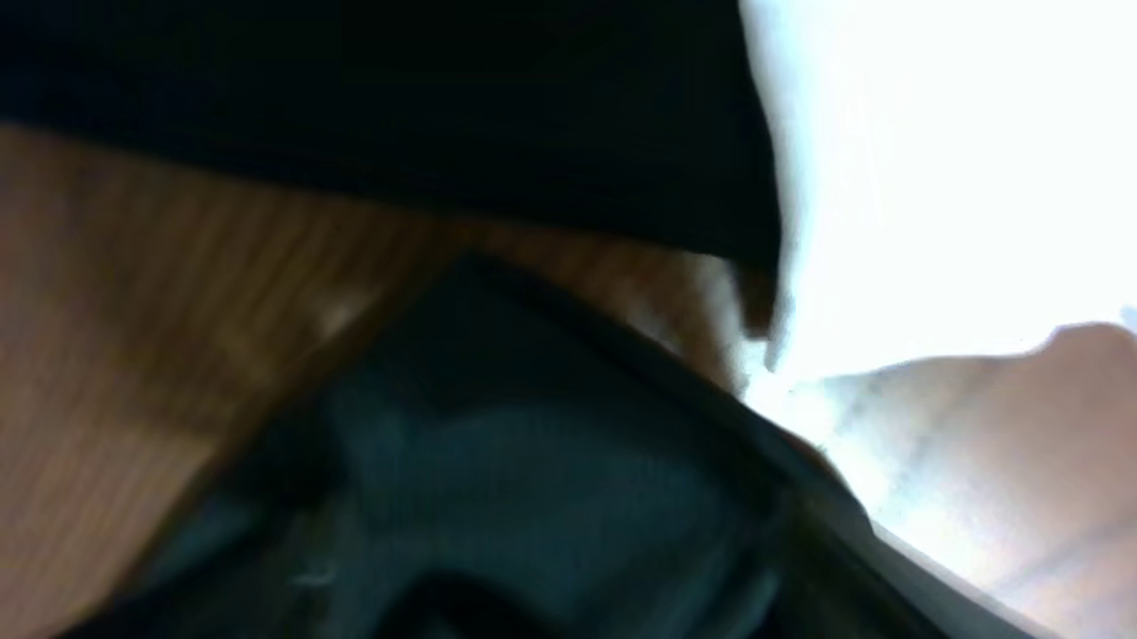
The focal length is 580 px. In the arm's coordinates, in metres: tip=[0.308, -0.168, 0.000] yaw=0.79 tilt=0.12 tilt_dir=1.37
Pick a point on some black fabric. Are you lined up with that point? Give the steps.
Black fabric: pixel (555, 112)
Spot straight below the gripper: (557, 490)
Gap right in the image ≈ 0.000 m
Gap up in the image ≈ 0.064 m
Image right, in the arm's axes = (cos(yaw), sin(yaw)) = (cos(0.79), sin(0.79)) = (0.704, 0.710)
Image up, in the arm's axes = (-sin(yaw), cos(yaw)) = (-0.710, 0.704)
Move = gap right × image right + gap up × image up = 0.000 × (0.704, 0.710) + 0.064 × (-0.710, 0.704) = (-0.045, 0.045) m
New position = tip + move = (0.308, -0.168) + (-0.045, 0.045) = (0.263, -0.123) m
Distance to move = √((-0.045)² + 0.045²) = 0.064 m
Lined up (within 0.02 m)? 0.064 ≥ 0.02, so no
